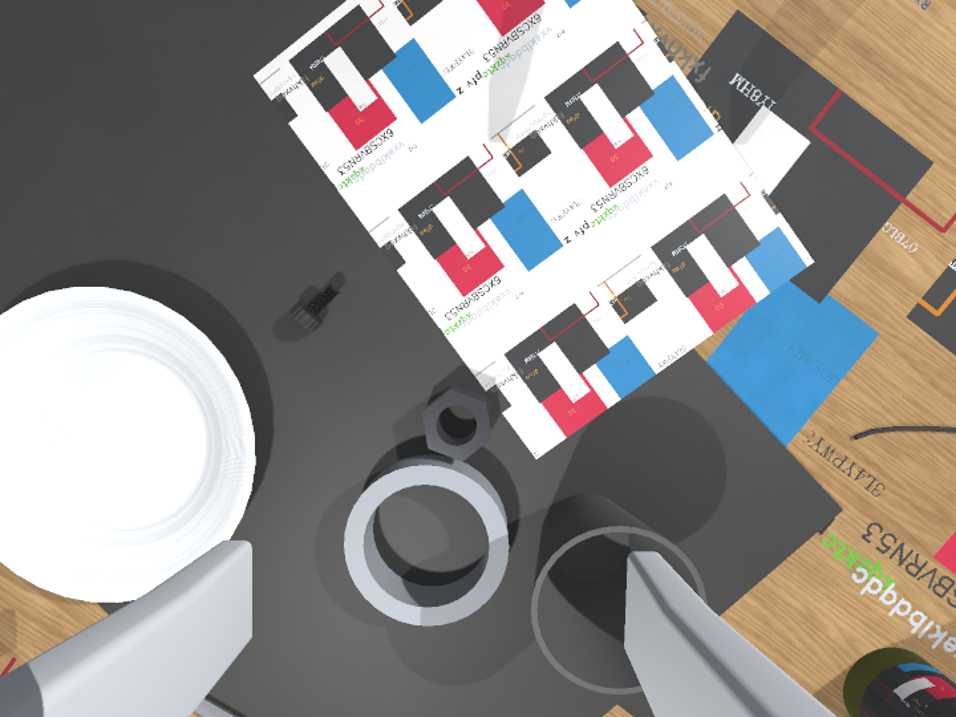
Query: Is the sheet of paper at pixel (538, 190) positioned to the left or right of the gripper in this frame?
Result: right
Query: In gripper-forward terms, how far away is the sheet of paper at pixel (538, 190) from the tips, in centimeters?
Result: about 19.9 centimeters
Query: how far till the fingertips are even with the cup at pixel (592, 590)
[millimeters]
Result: about 189 millimeters
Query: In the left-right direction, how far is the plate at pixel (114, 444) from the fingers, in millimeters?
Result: 229 millimeters left
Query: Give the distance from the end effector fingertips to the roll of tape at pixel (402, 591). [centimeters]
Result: about 22.0 centimeters
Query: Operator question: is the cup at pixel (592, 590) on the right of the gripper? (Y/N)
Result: Y
